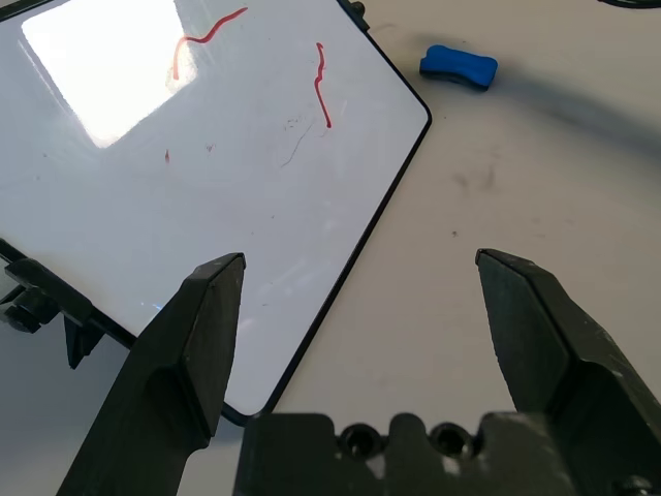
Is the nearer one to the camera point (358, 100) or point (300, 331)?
point (300, 331)

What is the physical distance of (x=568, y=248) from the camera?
0.179 metres

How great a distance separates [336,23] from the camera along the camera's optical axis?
0.177 m

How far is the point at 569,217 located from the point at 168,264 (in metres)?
0.173

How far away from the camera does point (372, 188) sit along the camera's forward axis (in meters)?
0.168

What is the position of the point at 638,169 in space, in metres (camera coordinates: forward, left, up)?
(0.211, -0.159, 0.042)

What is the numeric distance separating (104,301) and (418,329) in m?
0.102

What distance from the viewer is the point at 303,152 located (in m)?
0.149

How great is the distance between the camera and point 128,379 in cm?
6.2

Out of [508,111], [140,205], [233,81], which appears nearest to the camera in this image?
[140,205]

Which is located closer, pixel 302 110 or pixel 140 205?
pixel 140 205

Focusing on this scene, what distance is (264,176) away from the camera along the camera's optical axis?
13.7 centimetres

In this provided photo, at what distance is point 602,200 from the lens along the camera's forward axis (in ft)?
0.644

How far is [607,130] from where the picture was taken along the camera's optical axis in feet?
0.741

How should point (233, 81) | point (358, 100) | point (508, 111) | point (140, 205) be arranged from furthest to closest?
1. point (508, 111)
2. point (358, 100)
3. point (233, 81)
4. point (140, 205)

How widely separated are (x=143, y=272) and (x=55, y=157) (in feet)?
0.116

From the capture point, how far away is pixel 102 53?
114mm

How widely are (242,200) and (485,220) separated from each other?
10.9 cm

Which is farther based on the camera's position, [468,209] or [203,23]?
[468,209]

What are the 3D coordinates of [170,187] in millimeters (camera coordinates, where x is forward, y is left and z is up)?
(117, 47, 18)

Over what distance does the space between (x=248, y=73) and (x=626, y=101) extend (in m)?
0.231

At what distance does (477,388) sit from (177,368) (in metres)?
0.110

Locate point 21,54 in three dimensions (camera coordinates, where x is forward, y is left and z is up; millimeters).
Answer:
(103, 79, 50)
